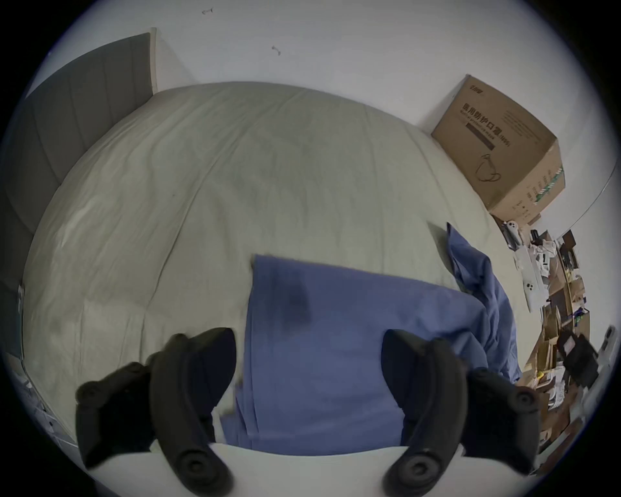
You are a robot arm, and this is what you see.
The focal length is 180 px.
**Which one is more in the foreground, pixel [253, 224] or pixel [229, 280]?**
Pixel [229, 280].

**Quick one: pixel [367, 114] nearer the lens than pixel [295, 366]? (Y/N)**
N.

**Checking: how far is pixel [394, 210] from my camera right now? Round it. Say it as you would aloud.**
Twenty-nine centimetres.

